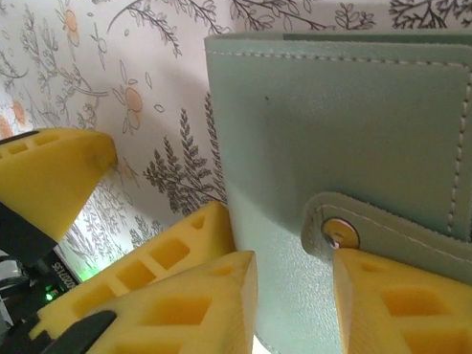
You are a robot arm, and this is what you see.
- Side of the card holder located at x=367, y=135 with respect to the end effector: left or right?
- Right
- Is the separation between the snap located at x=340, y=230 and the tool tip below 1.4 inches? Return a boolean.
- True
